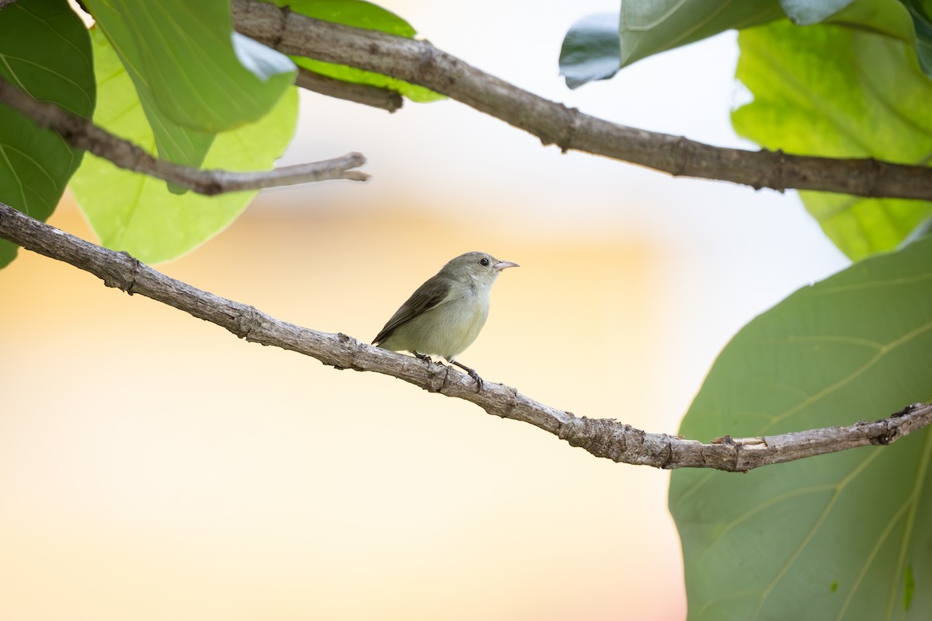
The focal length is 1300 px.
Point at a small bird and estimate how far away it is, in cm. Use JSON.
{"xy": [444, 311], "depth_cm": 73.5}
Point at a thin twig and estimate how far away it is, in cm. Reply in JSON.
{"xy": [349, 90], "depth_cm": 53.8}
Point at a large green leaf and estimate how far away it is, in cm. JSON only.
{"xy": [148, 197], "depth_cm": 57.5}
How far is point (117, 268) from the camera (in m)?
0.45
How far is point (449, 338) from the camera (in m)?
0.73
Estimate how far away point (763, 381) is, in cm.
55.8
